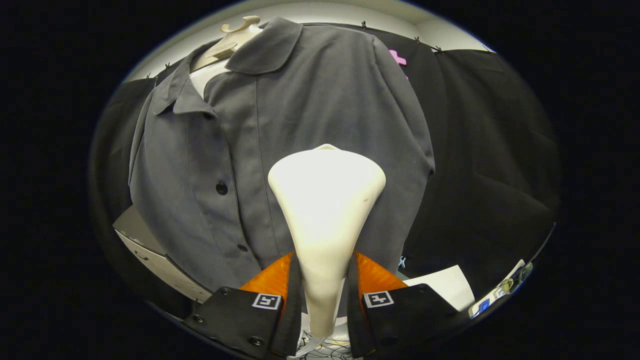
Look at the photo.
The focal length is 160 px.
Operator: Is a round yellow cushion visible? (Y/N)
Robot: N
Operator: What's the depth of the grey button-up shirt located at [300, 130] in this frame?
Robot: about 15.5 centimeters
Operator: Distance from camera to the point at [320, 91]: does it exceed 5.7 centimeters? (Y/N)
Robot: Y
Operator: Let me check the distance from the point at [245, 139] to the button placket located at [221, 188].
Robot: about 7.3 centimeters
